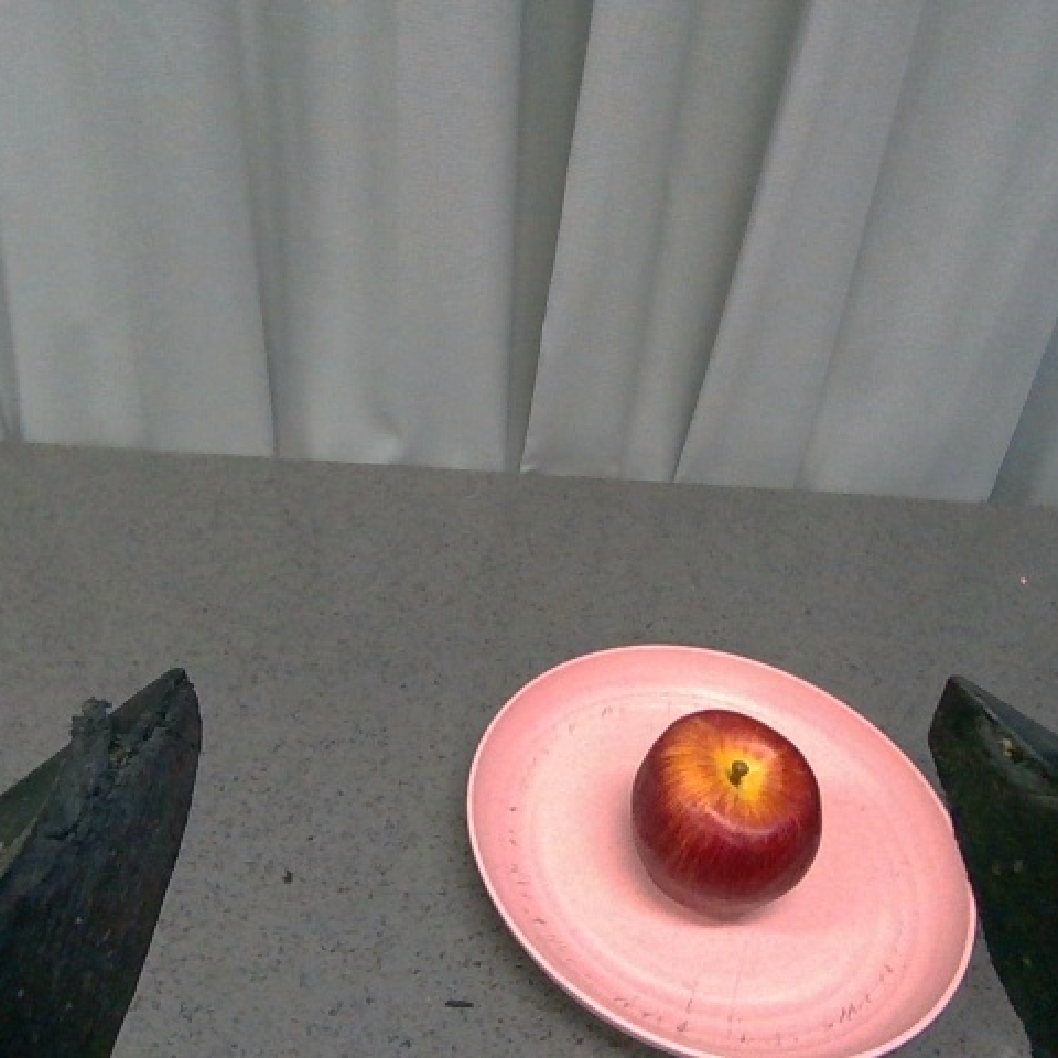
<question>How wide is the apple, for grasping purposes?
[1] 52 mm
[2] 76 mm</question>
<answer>[2]</answer>
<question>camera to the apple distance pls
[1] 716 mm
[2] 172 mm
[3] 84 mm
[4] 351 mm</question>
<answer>[4]</answer>
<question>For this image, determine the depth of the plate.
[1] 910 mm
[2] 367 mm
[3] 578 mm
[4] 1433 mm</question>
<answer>[2]</answer>
